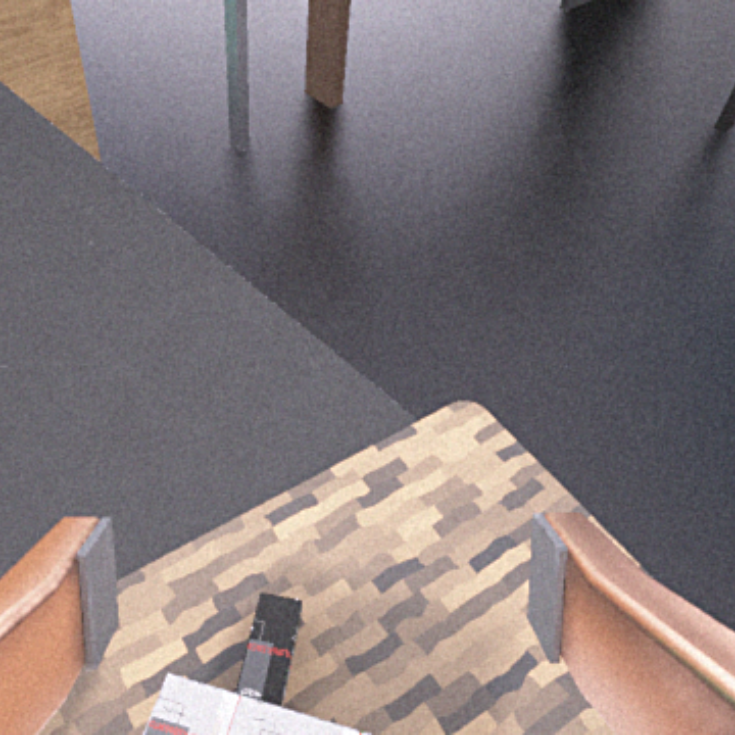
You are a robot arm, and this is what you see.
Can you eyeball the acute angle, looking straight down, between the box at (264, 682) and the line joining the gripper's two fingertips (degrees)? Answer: about 80 degrees
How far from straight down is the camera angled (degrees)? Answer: about 42 degrees
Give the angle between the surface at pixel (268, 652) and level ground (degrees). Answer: about 0 degrees
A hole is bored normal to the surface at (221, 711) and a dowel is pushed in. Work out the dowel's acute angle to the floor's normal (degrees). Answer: about 0 degrees
